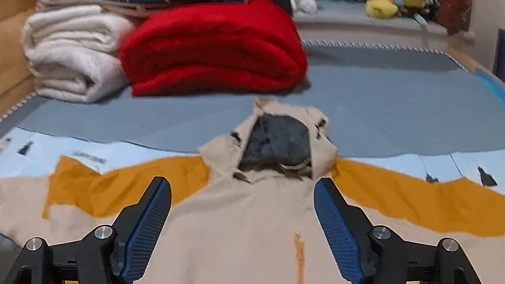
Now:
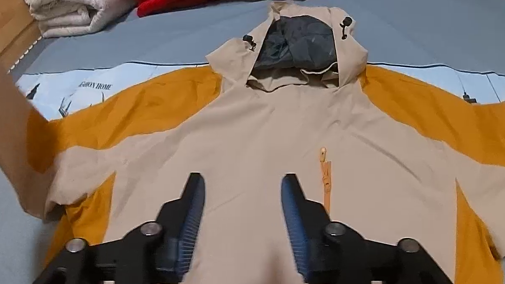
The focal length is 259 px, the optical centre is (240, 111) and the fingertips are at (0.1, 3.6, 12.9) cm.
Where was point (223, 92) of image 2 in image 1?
[212, 182]
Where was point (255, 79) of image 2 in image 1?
[240, 171]
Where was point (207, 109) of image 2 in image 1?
[198, 195]
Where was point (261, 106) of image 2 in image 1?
[244, 195]
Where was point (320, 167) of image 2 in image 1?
[295, 246]
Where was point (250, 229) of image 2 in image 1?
out of view
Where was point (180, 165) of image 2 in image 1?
[173, 243]
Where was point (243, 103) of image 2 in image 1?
[229, 192]
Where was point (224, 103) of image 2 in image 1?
[213, 191]
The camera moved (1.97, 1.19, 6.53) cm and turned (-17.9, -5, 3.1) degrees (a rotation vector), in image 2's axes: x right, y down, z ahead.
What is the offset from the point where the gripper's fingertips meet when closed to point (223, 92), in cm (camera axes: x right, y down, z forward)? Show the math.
Match in image 1: (212, 182)
Lens distortion: small
With the camera's turn undone = (212, 182) rotated by (17.9, 5, -3.1) degrees = (237, 100)
Parallax in x = 237 − 223 = 14 px
Pixels from centre = 237 − 240 = -3 px
Depth = (focal length × move right − pixels from centre × move ahead) / parallax = (259 × 1.97 − (-3) × 6.53) / 14 = (510.23 − (-19.59)) / 14 = 529.82 / 14 = 37.8 cm
Right of the camera = (x − centre x) × depth / focal length = (223 − 240) × 37.8 / 259 = -2.5 cm
Down from the camera = (y − centre y) × depth / focal length = (92 − 111) × 37.8 / 259 = -2.8 cm
Offset = (right, down, depth) − fingertips = (-2.5, -2.8, 37.8) − (0.1, 3.6, 12.9) = (-2.6, -6.4, 24.9) cm
Would closing now pinch that exact spot? no
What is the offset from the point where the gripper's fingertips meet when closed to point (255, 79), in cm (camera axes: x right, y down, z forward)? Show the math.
Match in image 1: (240, 171)
Lens distortion: too large to triangulate
Estimated depth ≈ 38.3 cm
Right of the camera = (x − centre x) × depth / focal length = (255 − 240) × 38.3 / 259 = 2.2 cm
Down from the camera = (y − centre y) × depth / focal length = (79 − 111) × 38.3 / 259 = -4.7 cm
Offset = (right, down, depth) − fingertips = (2.2, -4.7, 38.3) − (0.1, 3.6, 12.9) = (2.1, -8.3, 25.4) cm
Would closing now pinch that exact spot? no
